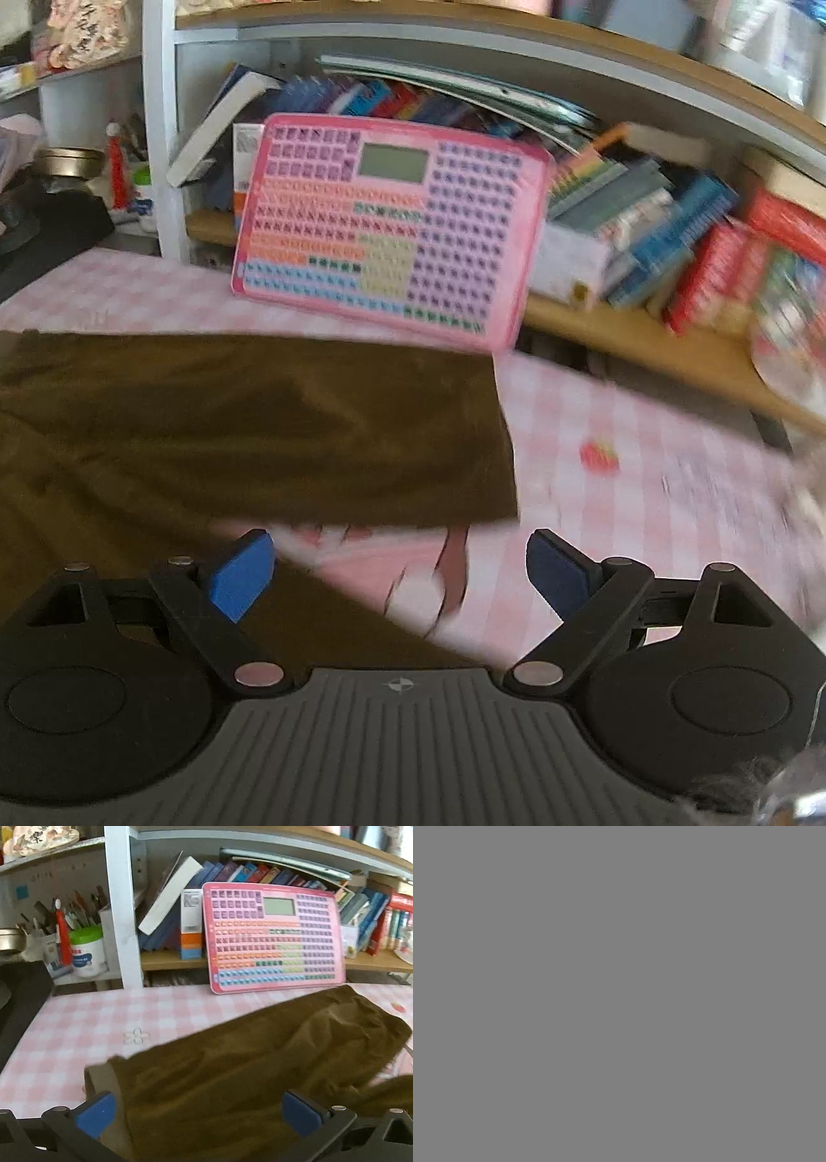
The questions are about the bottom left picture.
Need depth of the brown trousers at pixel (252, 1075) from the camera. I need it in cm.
Estimated at 28 centimetres.

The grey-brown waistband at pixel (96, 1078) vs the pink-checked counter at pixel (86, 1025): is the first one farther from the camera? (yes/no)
no

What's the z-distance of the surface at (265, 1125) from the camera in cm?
Depth: 22 centimetres.

